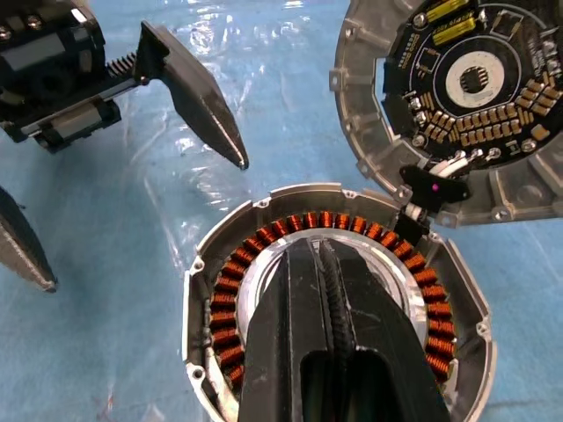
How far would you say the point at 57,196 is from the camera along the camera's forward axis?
0.538 feet

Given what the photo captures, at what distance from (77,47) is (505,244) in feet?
0.636

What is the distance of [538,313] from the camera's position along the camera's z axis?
130 mm

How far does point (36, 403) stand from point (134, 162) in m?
0.113

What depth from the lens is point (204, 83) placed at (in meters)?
0.132

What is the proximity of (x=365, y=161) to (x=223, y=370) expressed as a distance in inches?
3.23

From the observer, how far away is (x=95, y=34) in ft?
0.440

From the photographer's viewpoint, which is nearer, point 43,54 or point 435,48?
point 435,48

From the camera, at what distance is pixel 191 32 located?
28.5cm

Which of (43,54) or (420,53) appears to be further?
(43,54)

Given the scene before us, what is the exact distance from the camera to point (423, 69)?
105 millimetres

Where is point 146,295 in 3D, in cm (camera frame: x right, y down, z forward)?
(-5.0, 3.1, 13.3)

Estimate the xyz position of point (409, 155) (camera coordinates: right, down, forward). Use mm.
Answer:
(44, -19, 115)

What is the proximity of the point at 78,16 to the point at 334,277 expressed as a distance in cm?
13.2

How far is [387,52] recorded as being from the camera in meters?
0.108

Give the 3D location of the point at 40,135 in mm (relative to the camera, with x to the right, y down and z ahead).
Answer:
(-100, -33, 146)

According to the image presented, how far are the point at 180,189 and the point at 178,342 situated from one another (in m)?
0.076

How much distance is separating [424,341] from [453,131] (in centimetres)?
6.4

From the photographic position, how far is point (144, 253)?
0.478 ft

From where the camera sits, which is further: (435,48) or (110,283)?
(110,283)

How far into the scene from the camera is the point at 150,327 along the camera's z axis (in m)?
0.125
